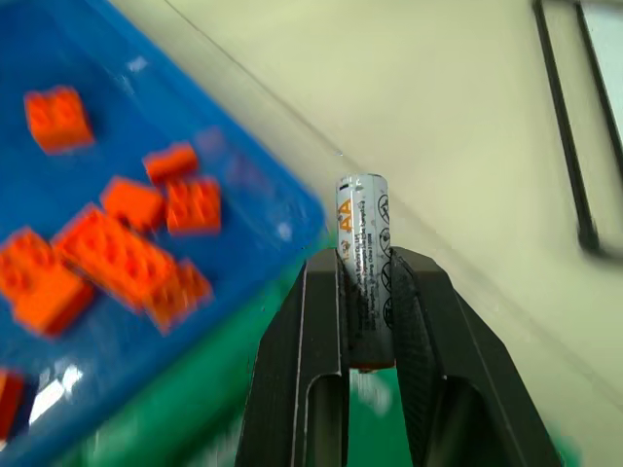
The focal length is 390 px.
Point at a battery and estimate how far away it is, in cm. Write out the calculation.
Position in the image: (362, 201)
Edge pixels: (360, 174), (370, 368)
Size in pixels = √((370 - 360)² + (368 - 174)²) = 194 px
True size ≈ 4.7 cm
Depth = focal length × true size / size in pixels = 390 × 4.7 / 194 = 9.4 cm
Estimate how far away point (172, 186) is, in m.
0.239
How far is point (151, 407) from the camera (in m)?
0.146
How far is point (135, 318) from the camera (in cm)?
20.7
